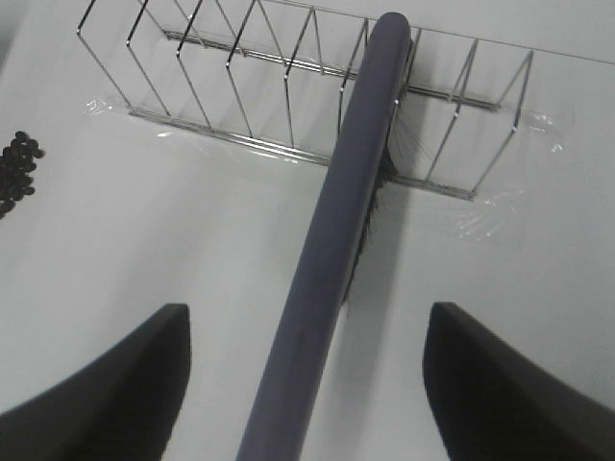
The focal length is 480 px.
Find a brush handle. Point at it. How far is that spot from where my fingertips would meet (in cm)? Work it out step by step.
Where the fingertips would meet: pixel (308, 338), depth ≈ 12.0 cm
Brush handle: pixel (276, 429), depth ≈ 22.5 cm
Ahead = object depth - fingertip depth = 22.5 - 12.0 = 10.5 cm
Right of the fingertips ≈ -1.5 cm
Down from the fingertips ≈ 6.9 cm
Straight-line distance = √(ahead² + right² + down²) = √(10.5² + (-1.5)² + 6.9²) = 12.7 cm
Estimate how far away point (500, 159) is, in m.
0.396
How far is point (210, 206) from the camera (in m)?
0.397
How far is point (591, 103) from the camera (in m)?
0.405
